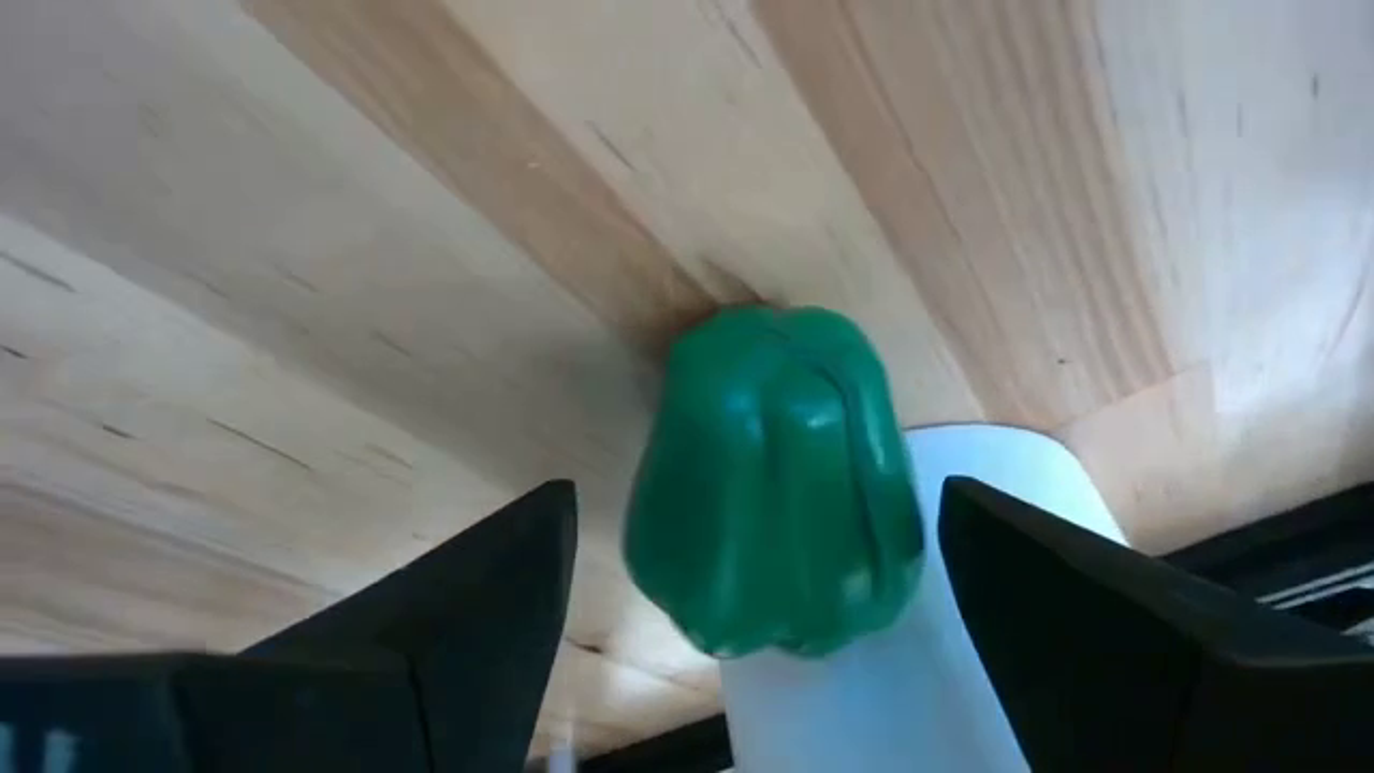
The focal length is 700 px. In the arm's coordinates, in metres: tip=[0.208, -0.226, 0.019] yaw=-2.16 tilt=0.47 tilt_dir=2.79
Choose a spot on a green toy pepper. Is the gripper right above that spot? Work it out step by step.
Green toy pepper: pixel (784, 484)
Spot straight below the gripper: (767, 507)
Error right in the picture ≈ 0.002 m
Error up in the picture ≈ 0.010 m
Picture right, in the arm's axes = (cos(yaw), sin(yaw)) = (cos(-2.16), sin(-2.16)) = (-0.556, -0.831)
Picture up, in the arm's axes = (-sin(yaw), cos(yaw)) = (0.831, -0.556)
Move = error right · picture right + error up · picture up = 0.002 · (-0.556, -0.831) + 0.010 · (0.831, -0.556) = (0.007, -0.007) m
Goal = tip + move = (0.208, -0.226) + (0.007, -0.007) = (0.215, -0.233) m
Distance to move = √(0.007² + (-0.007)²) = 0.010 m
Lined up (within 0.02 m)? 0.010 < 0.02, so yes
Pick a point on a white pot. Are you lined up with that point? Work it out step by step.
White pot: pixel (864, 698)
Spot straight below the gripper: (767, 507)
Error right in the picture ≈ 0.016 m
Error up in the picture ≈ -0.034 m
Picture right, in the arm's axes = (cos(yaw), sin(yaw)) = (cos(-2.16), sin(-2.16)) = (-0.556, -0.831)
Picture up, in the arm's axes = (-sin(yaw), cos(yaw)) = (0.831, -0.556)
Move = error right · picture right + error up · picture up = 0.016 · (-0.556, -0.831) + (-0.034) · (0.831, -0.556) = (-0.037, 0.006) m
Goal = tip + move = (0.208, -0.226) + (-0.037, 0.006) = (0.171, -0.220) m
Distance to move = √((-0.037)² + 0.006²) = 0.037 m
Lined up (within 0.02 m)? 0.037 ≥ 0.02, so no
